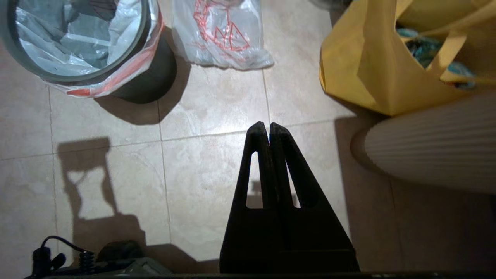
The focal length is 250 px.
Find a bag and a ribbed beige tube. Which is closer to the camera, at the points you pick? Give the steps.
Bag: pixel (217, 35), depth ≈ 62.1 cm
Ribbed beige tube: pixel (431, 146), depth ≈ 39.2 cm
Depths: 39.2 < 62.1
Closer to the camera: ribbed beige tube
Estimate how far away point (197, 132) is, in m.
0.692
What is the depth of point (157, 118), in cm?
69.7
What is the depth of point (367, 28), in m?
0.489
